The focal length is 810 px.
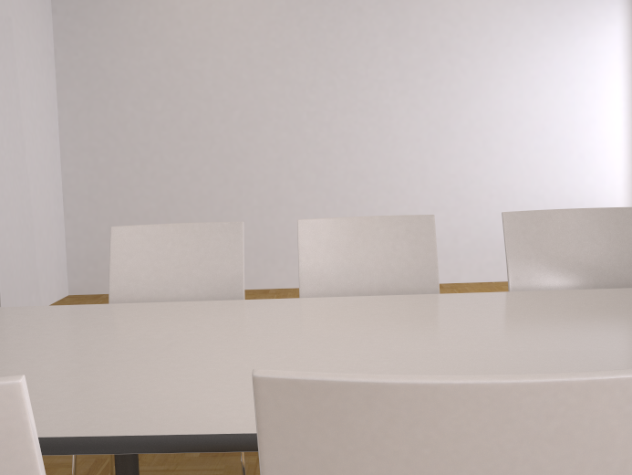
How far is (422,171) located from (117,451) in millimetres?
6124

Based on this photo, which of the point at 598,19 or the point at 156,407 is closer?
the point at 156,407

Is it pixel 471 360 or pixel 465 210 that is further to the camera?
pixel 465 210

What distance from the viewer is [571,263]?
2.79 m

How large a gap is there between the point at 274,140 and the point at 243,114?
0.36m

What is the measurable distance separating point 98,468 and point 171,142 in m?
4.48

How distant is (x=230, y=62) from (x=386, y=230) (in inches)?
182

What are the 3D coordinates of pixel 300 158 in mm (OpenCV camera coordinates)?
(-139, -700, 7159)

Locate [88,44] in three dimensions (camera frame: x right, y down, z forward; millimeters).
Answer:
(-2036, -1723, 7085)

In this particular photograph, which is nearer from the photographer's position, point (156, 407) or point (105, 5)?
point (156, 407)

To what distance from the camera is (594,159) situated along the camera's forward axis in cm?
713

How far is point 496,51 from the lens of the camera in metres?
7.06

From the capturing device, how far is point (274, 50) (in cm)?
707

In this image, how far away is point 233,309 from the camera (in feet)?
7.45

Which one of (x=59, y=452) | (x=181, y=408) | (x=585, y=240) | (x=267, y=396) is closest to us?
(x=267, y=396)

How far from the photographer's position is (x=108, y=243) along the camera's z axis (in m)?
7.25

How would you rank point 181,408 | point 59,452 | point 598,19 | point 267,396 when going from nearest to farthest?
point 267,396
point 59,452
point 181,408
point 598,19

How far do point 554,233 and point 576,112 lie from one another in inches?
183

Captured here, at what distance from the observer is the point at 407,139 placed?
23.4 ft

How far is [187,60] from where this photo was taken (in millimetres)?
7088

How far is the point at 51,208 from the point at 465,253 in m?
3.65

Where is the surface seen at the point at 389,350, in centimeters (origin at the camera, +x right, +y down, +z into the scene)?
(16, 24, 173)

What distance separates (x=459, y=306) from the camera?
2203 millimetres
